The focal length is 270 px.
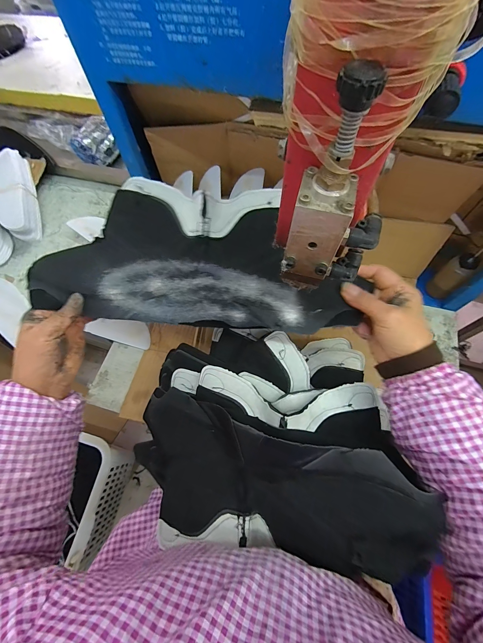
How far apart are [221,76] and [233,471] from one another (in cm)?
46.3

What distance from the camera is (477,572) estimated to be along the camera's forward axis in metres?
0.237

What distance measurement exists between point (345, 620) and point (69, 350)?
38.7 cm

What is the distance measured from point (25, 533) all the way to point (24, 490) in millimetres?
48

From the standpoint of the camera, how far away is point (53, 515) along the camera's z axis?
30.3 cm

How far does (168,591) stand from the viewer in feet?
0.718

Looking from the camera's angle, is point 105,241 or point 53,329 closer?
point 53,329

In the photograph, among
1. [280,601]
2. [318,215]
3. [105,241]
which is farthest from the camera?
[105,241]

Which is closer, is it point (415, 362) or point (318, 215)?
point (318, 215)

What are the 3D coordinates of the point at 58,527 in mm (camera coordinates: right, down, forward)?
(-215, 242, 315)

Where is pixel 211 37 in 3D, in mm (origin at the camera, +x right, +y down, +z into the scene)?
(-31, -297, 280)

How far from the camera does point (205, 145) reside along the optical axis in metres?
0.445

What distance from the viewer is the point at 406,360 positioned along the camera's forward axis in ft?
0.914

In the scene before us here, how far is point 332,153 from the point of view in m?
0.139

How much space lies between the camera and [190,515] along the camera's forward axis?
0.349 metres

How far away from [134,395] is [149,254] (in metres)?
0.281

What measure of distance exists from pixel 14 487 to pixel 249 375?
28.0 centimetres

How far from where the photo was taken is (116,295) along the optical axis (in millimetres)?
323

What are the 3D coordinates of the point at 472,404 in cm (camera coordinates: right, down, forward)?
(21.4, 7.7, 24.9)

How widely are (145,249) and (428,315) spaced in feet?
1.802

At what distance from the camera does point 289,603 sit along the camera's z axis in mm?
229

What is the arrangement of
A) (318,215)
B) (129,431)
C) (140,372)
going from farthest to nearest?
(129,431)
(140,372)
(318,215)

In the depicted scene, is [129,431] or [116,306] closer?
[116,306]
